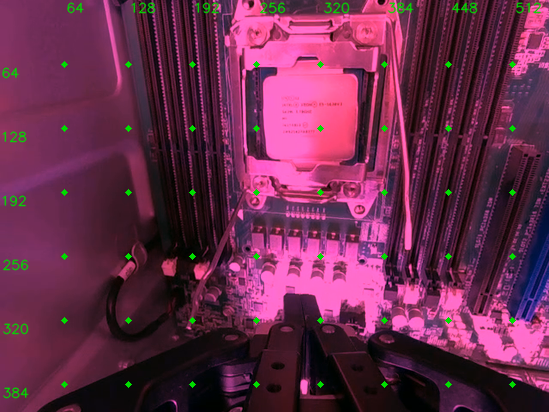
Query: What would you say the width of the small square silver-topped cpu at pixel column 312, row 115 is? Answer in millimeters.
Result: 44 mm.
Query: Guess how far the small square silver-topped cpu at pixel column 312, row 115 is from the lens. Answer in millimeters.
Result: 155 mm.
